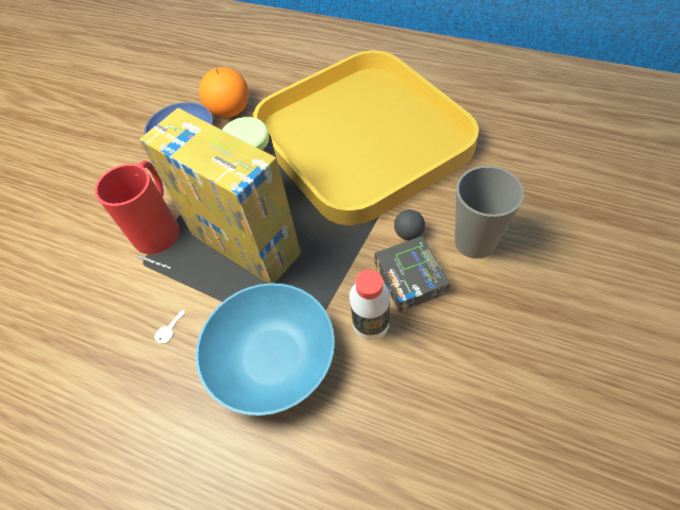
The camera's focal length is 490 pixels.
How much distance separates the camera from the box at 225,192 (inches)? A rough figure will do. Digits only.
20
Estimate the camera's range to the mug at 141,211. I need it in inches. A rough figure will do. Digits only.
25
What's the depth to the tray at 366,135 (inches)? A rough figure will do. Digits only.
31
